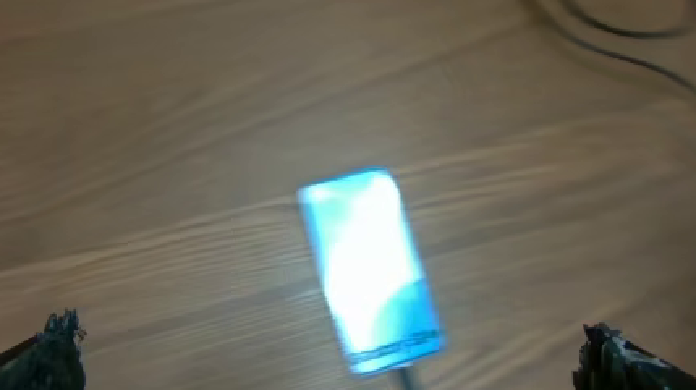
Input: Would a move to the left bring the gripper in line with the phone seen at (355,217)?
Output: no
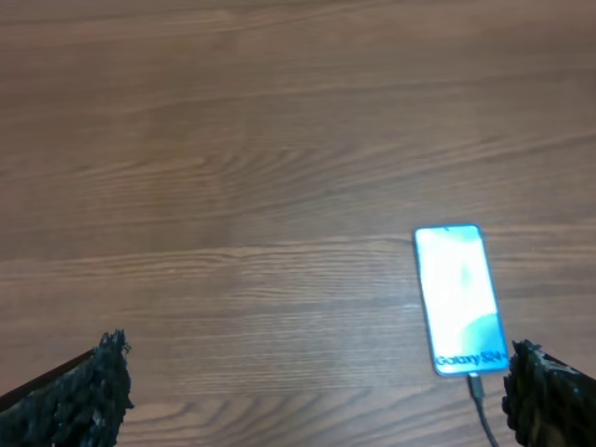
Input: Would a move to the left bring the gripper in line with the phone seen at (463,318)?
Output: no
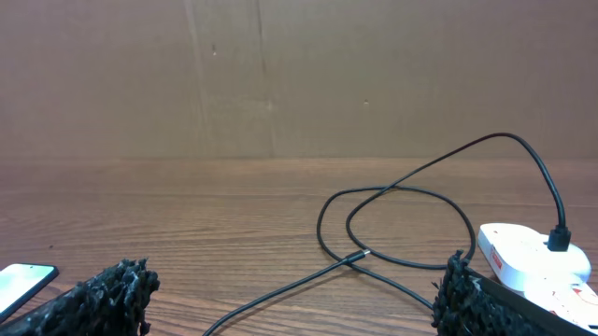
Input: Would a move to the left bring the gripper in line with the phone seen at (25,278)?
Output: yes
